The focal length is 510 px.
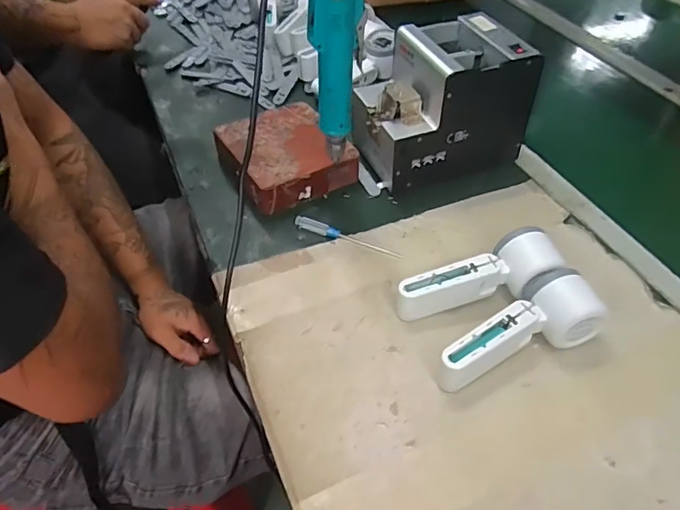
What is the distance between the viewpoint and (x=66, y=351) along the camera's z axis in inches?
15.40

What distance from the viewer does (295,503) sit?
37.2 centimetres

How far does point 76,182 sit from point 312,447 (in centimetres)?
48.6

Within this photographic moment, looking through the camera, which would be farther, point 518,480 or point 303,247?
point 303,247

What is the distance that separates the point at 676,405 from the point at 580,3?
127.8 cm

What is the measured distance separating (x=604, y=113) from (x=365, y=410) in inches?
33.74

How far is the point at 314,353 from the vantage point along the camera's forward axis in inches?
18.21

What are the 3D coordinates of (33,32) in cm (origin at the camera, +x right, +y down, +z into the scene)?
(-42.7, -31.0, 76.1)

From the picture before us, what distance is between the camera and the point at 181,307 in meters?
0.688

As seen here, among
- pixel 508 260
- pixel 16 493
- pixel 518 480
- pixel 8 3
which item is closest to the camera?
pixel 518 480

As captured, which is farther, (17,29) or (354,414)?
(17,29)

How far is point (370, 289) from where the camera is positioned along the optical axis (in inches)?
20.25

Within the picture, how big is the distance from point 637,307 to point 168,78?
71.4 centimetres

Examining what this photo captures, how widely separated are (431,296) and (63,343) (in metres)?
0.299

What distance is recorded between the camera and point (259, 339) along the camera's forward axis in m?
0.475

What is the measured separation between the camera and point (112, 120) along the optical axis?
2.918 feet

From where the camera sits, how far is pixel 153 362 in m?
0.632

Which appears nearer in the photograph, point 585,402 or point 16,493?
point 585,402

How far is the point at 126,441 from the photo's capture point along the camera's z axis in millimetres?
579

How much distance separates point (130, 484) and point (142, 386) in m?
0.109

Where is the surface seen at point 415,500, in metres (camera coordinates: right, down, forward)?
(0.056, 0.181, 0.365)

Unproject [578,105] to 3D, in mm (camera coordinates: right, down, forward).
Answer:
(483, -303, 1021)

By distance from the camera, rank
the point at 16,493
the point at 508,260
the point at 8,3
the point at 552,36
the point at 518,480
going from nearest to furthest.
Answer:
1. the point at 518,480
2. the point at 508,260
3. the point at 16,493
4. the point at 8,3
5. the point at 552,36
